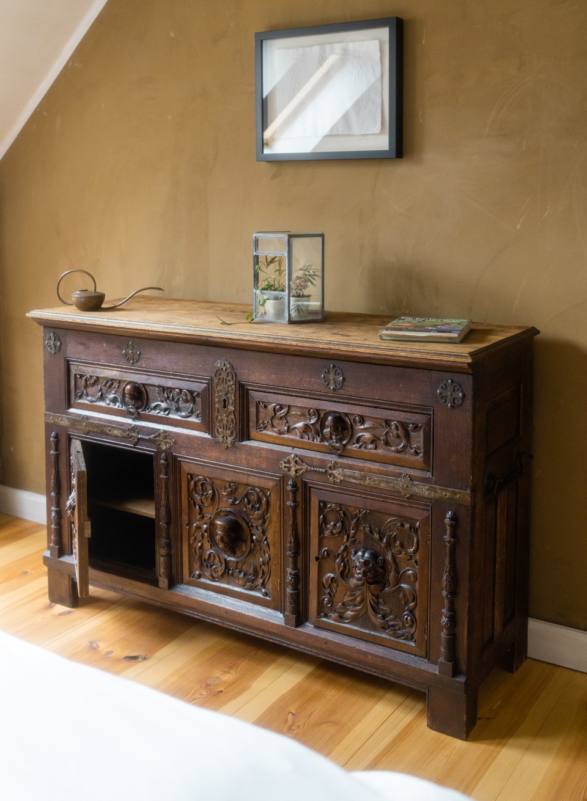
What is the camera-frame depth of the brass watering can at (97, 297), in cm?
260.0
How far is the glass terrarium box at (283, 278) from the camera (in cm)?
237.5
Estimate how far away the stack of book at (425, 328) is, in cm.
204.5
